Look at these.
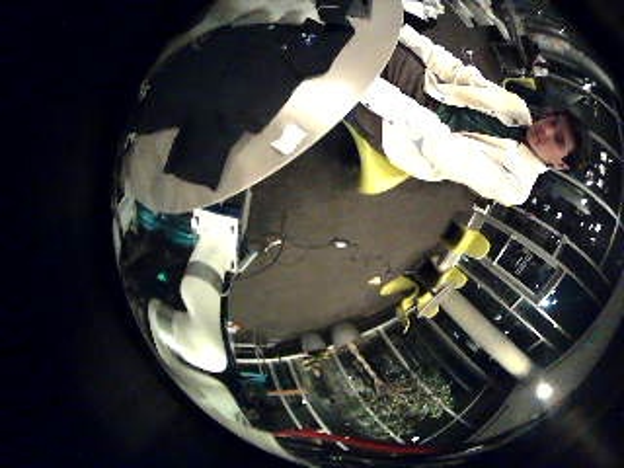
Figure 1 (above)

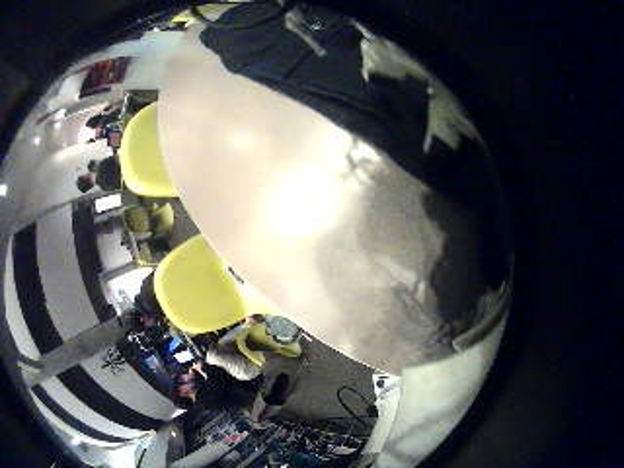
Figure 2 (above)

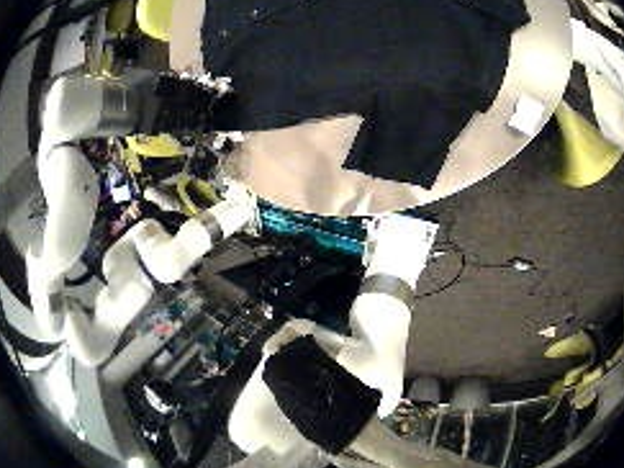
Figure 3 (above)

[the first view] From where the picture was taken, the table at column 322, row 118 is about 240 millimeters away.
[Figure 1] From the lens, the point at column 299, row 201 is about 1024 millimeters away.
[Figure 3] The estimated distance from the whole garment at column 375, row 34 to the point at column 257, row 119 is 246 millimeters.
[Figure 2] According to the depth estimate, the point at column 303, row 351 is 1312 millimeters from the camera.
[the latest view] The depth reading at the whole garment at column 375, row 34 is 156 millimeters.
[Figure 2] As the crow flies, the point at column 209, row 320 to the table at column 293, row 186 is 709 millimeters.
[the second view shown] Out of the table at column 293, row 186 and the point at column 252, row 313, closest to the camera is the table at column 293, row 186.
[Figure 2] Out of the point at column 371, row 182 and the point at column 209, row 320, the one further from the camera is the point at column 209, row 320.
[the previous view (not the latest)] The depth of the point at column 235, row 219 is 149 millimeters.
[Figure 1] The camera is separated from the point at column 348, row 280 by 1727 millimeters.
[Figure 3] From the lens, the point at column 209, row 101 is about 273 millimeters away.
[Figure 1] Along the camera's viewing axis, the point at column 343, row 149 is 1025 millimeters out.
